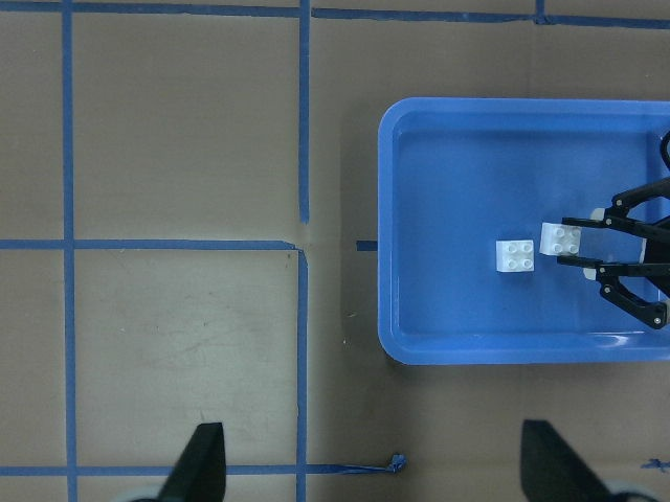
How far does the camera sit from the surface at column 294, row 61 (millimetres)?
481mm

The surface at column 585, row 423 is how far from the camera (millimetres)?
529mm

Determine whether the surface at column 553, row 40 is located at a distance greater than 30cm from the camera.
yes

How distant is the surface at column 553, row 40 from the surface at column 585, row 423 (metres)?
0.404m

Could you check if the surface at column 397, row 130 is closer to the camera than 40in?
yes

